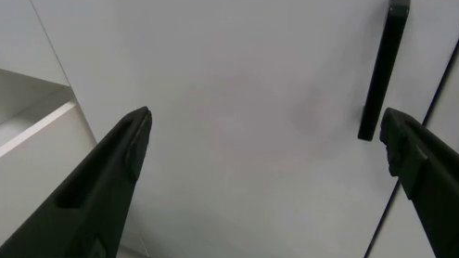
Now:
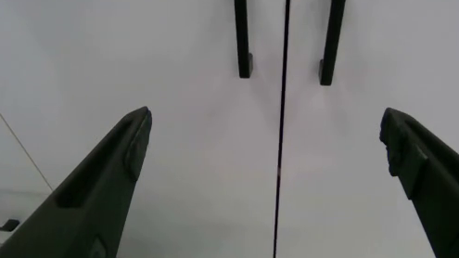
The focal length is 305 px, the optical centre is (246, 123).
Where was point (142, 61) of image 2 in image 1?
[237, 91]
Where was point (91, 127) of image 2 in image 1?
[166, 146]
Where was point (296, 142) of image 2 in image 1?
[408, 218]
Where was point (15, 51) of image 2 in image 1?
[105, 58]
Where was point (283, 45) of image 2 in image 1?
[430, 106]
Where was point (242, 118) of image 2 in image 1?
[344, 176]
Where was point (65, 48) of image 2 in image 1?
[155, 63]
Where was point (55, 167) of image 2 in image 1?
hidden
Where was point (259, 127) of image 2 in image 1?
[363, 191]
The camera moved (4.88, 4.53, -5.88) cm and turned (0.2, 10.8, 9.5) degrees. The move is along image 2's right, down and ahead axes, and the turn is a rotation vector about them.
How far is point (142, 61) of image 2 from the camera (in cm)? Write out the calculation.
In image 1: (237, 91)
Lens distortion: small
Corrected for the turn = (237, 91) rotated by (-0.2, -10.8, -9.5) degrees = (173, 98)
Shift in y = 98 - 61 = 37 px
Pixels from centre = 98 - 123 = -25 px
Depth = (focal length · move down - pixels from centre · move ahead) / shift = (305 · 4.53 - (-25) · (-5.88)) / 37 = (1381.65 - 147) / 37 = 1234.65 / 37 = 33.4 cm
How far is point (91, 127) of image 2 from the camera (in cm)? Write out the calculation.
In image 1: (166, 146)
Lens distortion: small
Corrected for the turn = (166, 146) rotated by (-0.2, -10.8, -9.5) degrees = (106, 168)
Shift in y = 168 - 127 = 41 px
Pixels from centre = 168 - 123 = 45 px
Depth = (focal length · move down - pixels from centre · move ahead) / shift = (305 · 4.53 - 45 · (-5.88)) / 41 = (1381.65 - (-264.6)) / 41 = 1646.25 / 41 = 40.2 cm
